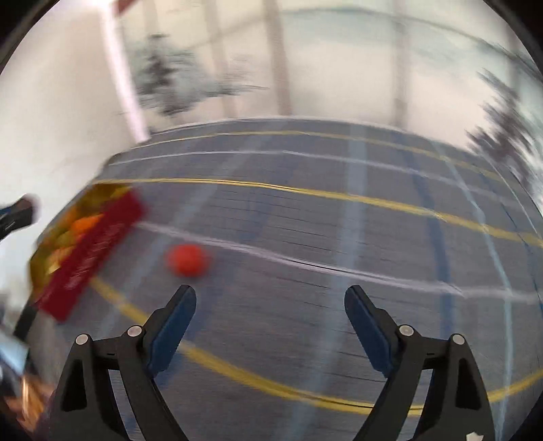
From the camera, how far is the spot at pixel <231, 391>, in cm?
Maybe 11 cm.
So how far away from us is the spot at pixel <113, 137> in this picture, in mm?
Somewhere near 1321 mm.
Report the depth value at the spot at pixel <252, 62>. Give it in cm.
Roughly 76 cm from the viewpoint.
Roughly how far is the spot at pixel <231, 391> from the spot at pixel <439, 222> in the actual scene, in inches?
Somewhere around 11 in.
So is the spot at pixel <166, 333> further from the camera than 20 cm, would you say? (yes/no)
No
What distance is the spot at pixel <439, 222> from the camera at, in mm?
I'd say 193 mm.
